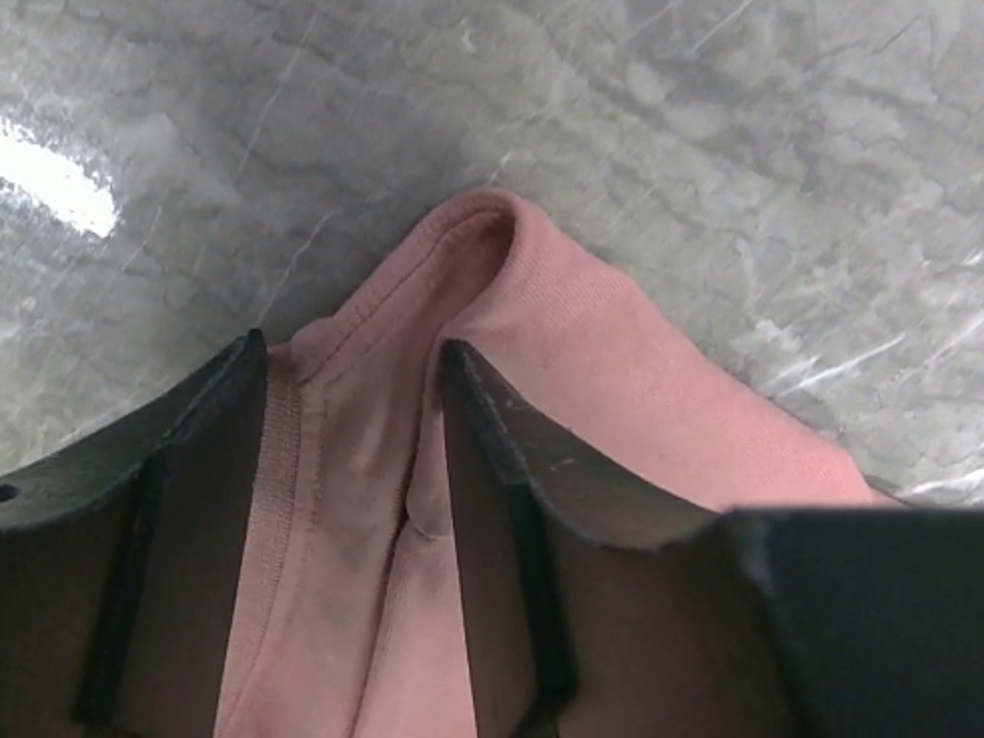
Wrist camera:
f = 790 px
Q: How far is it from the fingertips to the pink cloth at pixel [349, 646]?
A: 2.8 inches
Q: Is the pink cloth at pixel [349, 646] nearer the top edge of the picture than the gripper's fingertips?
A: no
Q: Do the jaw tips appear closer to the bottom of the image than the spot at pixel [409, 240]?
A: yes
